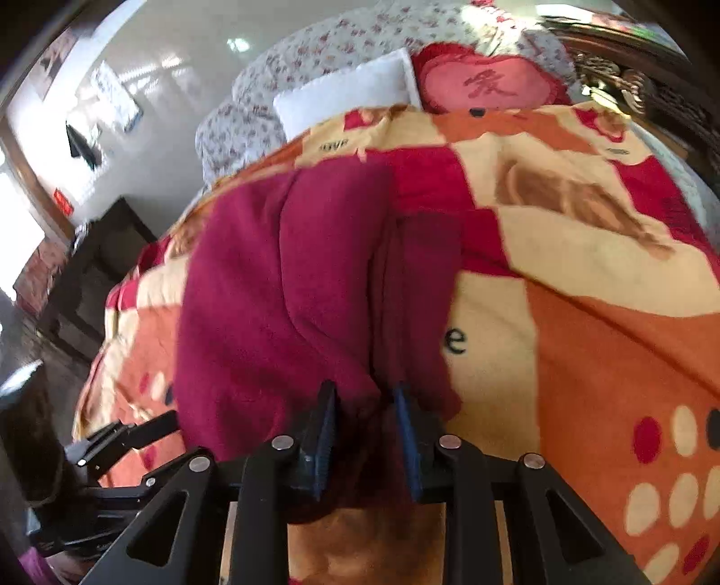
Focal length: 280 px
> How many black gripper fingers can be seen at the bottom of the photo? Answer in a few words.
Two
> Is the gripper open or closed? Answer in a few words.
Open, with a gap
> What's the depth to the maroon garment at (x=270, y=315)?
The camera is 154 millimeters from the maroon garment at (x=270, y=315).
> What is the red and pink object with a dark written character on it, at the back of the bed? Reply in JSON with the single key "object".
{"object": "cushion"}
